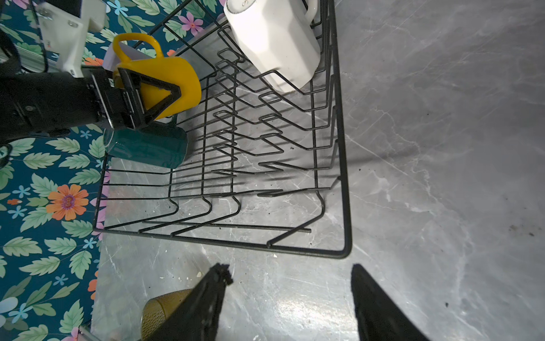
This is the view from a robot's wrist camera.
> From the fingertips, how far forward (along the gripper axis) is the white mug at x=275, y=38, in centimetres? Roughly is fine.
16 centimetres or so.
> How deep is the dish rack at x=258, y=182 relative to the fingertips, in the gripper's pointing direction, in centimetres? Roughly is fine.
About 21 centimetres, forward only.
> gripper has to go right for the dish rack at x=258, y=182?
no
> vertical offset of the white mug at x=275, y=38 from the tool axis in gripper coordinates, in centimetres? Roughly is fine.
Move the gripper 11 centimetres up.
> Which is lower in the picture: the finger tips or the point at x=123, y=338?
The point at x=123, y=338 is lower in the picture.
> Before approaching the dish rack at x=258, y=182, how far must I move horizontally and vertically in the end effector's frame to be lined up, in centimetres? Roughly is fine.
Move 4 centimetres left and 8 centimetres down.
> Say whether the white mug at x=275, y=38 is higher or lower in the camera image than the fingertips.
In the camera image, the white mug at x=275, y=38 appears higher than the fingertips.
